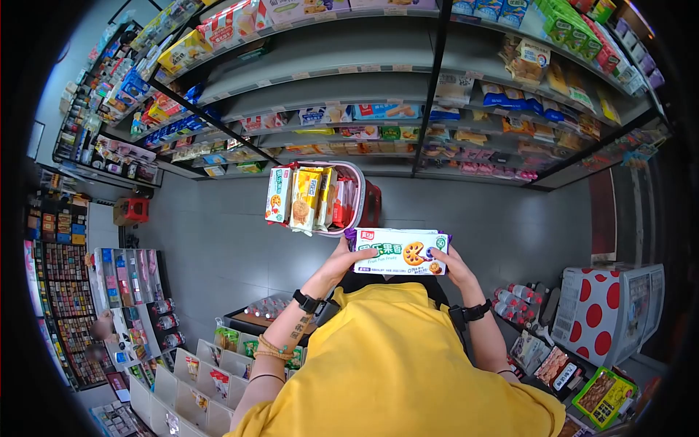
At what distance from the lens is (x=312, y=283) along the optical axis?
0.468 m

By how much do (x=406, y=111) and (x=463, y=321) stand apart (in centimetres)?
77.8

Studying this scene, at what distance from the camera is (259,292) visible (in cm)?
166.8

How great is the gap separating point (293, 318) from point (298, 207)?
1.628ft

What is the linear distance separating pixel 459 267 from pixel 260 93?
97.1cm

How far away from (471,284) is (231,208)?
2.026m

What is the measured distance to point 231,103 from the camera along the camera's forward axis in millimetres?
797

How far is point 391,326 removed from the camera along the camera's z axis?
36.3 centimetres

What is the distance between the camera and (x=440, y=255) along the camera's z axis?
1.610 ft

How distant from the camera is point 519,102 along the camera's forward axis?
1.963ft

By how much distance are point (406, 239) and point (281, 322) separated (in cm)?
34.6

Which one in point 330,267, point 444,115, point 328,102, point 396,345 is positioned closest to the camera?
point 396,345

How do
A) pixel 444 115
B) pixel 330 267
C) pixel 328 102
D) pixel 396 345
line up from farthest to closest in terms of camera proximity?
pixel 444 115
pixel 328 102
pixel 330 267
pixel 396 345

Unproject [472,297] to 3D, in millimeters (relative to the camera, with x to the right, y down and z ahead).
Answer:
(267, 202, 472)

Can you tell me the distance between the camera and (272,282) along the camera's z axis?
168.1cm

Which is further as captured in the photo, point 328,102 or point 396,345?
point 328,102

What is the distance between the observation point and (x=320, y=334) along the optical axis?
1.472 feet

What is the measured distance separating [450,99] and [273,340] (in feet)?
2.905

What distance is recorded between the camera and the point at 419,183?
1628 millimetres

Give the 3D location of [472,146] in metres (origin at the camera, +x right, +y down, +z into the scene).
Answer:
(0.581, -0.359, 1.059)

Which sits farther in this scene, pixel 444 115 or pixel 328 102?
pixel 444 115

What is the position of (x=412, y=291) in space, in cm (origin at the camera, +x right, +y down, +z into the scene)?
(12.5, 19.7, 53.5)

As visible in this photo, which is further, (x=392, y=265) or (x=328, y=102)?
(x=328, y=102)
